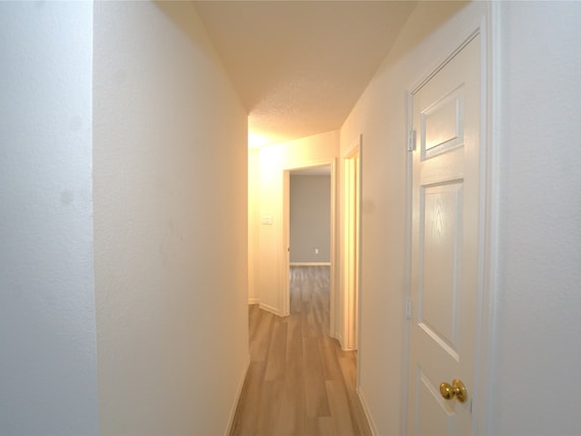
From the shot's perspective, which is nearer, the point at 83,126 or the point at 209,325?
the point at 83,126

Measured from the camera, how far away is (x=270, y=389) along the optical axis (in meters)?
2.58

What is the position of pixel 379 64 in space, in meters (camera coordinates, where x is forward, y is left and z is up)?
(1.87, -0.56, 0.96)

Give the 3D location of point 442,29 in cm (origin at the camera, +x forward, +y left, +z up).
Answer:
(109, -56, 70)

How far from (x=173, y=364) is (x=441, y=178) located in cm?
121

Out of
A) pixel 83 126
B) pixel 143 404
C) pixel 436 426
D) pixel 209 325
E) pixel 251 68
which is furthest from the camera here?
pixel 251 68

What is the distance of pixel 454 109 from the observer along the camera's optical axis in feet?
3.30

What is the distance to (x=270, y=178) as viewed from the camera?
4619 mm

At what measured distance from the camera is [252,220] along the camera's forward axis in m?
4.81

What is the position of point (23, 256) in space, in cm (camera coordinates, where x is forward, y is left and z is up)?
(73, 63, -9)

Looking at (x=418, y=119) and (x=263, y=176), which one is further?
(x=263, y=176)

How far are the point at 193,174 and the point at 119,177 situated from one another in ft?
1.85

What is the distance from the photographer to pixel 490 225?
79 centimetres

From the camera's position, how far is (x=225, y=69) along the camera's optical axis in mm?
1960

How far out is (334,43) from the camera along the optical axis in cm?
164

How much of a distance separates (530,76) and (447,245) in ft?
1.89

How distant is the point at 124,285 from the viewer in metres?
0.82

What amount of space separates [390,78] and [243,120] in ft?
4.60

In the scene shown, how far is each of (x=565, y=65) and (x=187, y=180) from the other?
1.22 m

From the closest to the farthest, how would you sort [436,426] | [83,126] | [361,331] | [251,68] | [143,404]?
[83,126] < [143,404] < [436,426] < [251,68] < [361,331]

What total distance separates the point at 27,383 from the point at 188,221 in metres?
0.71

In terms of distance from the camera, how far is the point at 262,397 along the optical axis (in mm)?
2469
